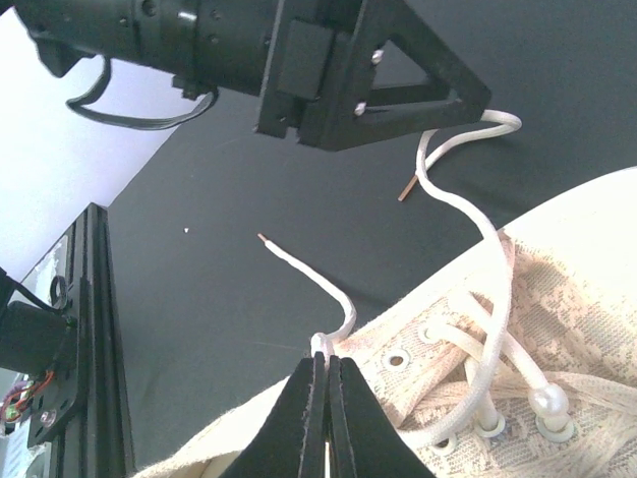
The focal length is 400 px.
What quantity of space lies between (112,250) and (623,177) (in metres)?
0.525

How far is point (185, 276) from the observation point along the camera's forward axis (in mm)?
361

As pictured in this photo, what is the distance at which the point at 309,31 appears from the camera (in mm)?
140

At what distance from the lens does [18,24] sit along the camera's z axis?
513 mm

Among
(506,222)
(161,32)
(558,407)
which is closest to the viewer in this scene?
(558,407)

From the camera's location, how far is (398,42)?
156 millimetres

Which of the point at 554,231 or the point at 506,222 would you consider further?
the point at 506,222

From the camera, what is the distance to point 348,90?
0.155m

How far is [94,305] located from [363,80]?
40.4 centimetres

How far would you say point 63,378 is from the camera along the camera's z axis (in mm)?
372

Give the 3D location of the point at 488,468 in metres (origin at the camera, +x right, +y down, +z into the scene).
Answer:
(0.049, 0.066, 0.113)

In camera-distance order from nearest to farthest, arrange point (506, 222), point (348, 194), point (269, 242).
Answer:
point (506, 222) → point (348, 194) → point (269, 242)

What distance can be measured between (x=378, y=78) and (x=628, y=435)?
300 millimetres

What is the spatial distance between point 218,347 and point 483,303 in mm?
205

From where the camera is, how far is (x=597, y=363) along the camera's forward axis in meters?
0.121

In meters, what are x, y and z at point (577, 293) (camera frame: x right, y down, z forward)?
(0.086, 0.018, 0.131)

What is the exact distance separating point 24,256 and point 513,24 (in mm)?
760

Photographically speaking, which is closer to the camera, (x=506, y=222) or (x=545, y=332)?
(x=545, y=332)

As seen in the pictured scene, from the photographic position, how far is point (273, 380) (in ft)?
0.780

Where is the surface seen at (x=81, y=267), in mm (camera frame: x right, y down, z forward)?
(-312, 38, 519)

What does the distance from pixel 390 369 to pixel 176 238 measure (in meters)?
0.330

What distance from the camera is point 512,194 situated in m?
0.204
